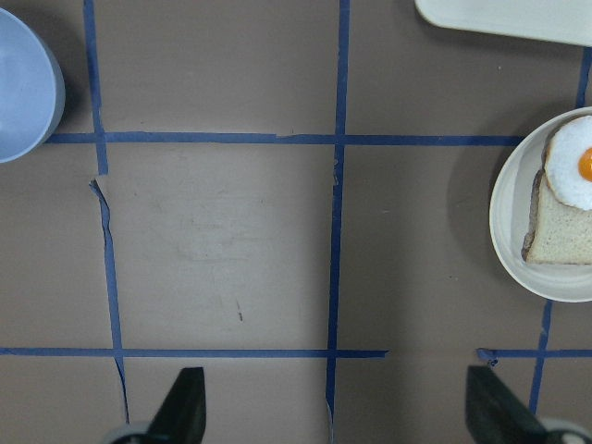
In the pointing direction, the distance still to close between the jaws and the plate at (560, 282) is 298 mm.
From the lens, the bread slice at (558, 238) is about 440 mm away.
Horizontally, the bread slice at (558, 238) is offset from the gripper to the right.
To line the gripper up with the bread slice at (558, 238) in its own frame, it must move 11 mm up.
The left-right offset of the plate at (560, 282) with respect to the end effector is 266 mm to the right.
